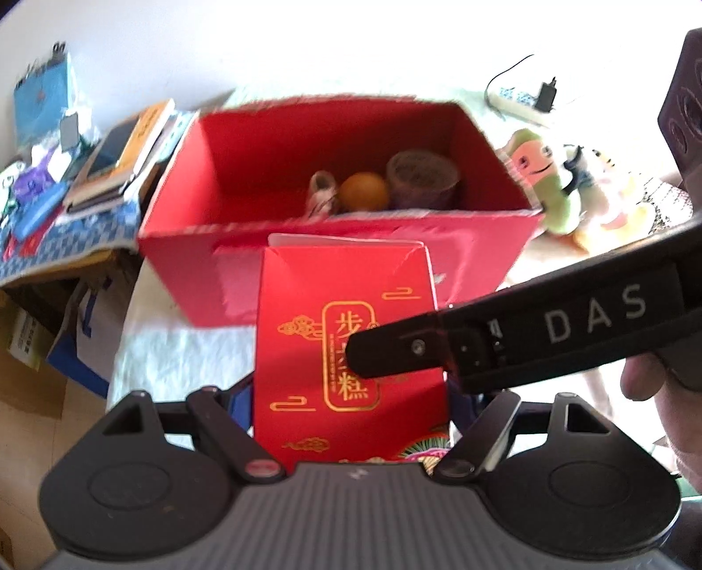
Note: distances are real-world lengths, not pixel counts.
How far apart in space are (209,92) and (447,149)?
1.945ft

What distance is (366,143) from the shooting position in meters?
0.351

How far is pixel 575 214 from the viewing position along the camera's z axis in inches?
11.64

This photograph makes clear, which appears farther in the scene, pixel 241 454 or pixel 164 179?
pixel 164 179

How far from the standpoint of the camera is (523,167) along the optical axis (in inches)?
12.36

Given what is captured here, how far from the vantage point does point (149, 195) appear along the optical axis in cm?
46.1

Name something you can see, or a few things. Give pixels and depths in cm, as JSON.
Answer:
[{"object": "big open red box", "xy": [342, 220], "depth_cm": 19.8}, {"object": "power strip", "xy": [521, 109], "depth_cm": 55.6}]

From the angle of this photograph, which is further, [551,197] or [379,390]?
[551,197]

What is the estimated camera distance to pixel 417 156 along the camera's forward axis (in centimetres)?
36.8

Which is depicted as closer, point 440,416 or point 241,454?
point 241,454

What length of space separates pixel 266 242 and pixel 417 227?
0.097m

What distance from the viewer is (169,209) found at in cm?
23.5

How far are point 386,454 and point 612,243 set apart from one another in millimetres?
407

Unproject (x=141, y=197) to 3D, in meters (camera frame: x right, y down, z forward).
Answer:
(-0.334, -0.141, 0.435)

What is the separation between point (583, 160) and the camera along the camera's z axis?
1.005ft

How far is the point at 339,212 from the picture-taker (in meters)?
0.335

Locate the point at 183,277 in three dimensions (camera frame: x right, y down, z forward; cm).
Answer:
(-12.6, -0.6, 22.4)

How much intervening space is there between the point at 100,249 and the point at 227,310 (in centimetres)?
28.8
